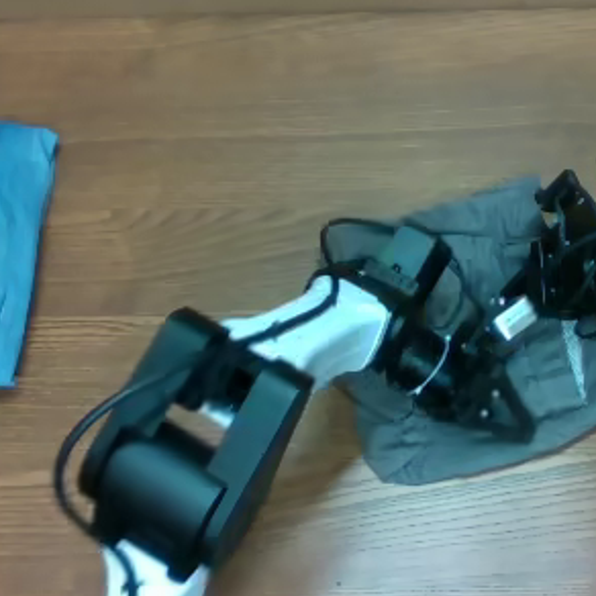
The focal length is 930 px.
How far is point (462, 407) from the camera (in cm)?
79.5
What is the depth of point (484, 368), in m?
0.803
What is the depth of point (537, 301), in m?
0.851
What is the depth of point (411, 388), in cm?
82.8
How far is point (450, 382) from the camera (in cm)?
81.8
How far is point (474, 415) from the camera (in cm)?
82.8
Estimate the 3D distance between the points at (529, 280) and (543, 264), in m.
0.076
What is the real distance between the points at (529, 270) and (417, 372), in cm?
17.5
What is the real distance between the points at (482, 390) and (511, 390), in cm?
3.4
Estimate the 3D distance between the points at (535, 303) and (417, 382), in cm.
13.7
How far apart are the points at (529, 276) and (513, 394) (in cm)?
13.2
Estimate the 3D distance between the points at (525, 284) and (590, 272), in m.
0.106
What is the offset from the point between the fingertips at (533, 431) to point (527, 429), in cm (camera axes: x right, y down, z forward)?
-0.7, -0.3, -0.7
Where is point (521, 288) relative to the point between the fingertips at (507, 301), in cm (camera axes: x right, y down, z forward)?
1.2, -1.2, -1.9
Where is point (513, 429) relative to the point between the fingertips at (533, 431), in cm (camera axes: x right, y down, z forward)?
-2.1, -0.3, -1.4
